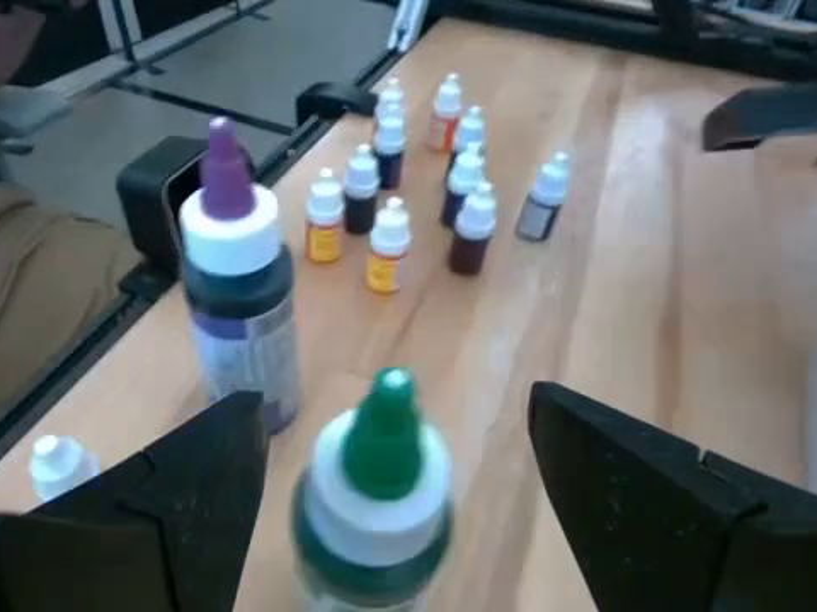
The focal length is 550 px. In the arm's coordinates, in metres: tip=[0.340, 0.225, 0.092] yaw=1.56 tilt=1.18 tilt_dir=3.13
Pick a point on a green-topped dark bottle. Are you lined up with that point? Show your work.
Green-topped dark bottle: pixel (377, 485)
Spot straight below the gripper: (378, 590)
Error right in the picture ≈ -0.005 m
Error up in the picture ≈ -0.019 m, after correcting for the viewing angle (in raw pixels, the point is above the landing spot)
Picture right, in the arm's axes = (cos(yaw), sin(yaw)) = (cos(1.56), sin(1.56)) = (0.011, 1.000)
Picture up, in the arm's axes = (-sin(yaw), cos(yaw)) = (-1.000, 0.011)
Move = error right * picture right + error up * picture up = -0.005 * (0.011, 1.000) + (-0.019) * (-1.000, 0.011) = (0.019, -0.005) m
Goal = tip + move = (0.340, 0.225) + (0.019, -0.005) = (0.359, 0.220) m
Distance to move = sqrt(0.019^2 + (-0.005)^2) = 0.01965 m
Lined up (within 0.02 m)? 0.01965 < 0.02, so yes
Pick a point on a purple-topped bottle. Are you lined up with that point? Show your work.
Purple-topped bottle: pixel (237, 291)
Spot straight below the gripper: (378, 590)
Error right in the picture ≈ -0.043 m
Error up in the picture ≈ 0.053 m
Picture right, in the arm's axes = (cos(yaw), sin(yaw)) = (cos(1.56), sin(1.56)) = (0.011, 1.000)
Picture up, in the arm's axes = (-sin(yaw), cos(yaw)) = (-1.000, 0.011)
Move = error right * picture right + error up * picture up = -0.043 * (0.011, 1.000) + 0.053 * (-1.000, 0.011) = (-0.053, -0.042) m
Goal = tip + move = (0.340, 0.225) + (-0.053, -0.042) = (0.287, 0.183) m
Distance to move = sqrt((-0.053)^2 + (-0.042)^2) = 0.068 m
Lined up (within 0.02 m)? 0.068 >= 0.02, so no
